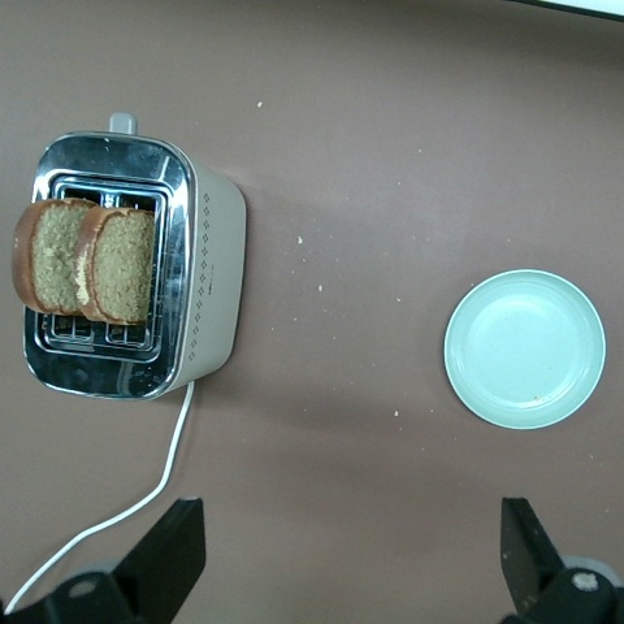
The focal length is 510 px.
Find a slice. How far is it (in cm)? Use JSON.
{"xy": [115, 246], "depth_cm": 44.3}
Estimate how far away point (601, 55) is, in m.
0.621
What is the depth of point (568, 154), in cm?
62.9
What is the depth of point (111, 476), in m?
0.666
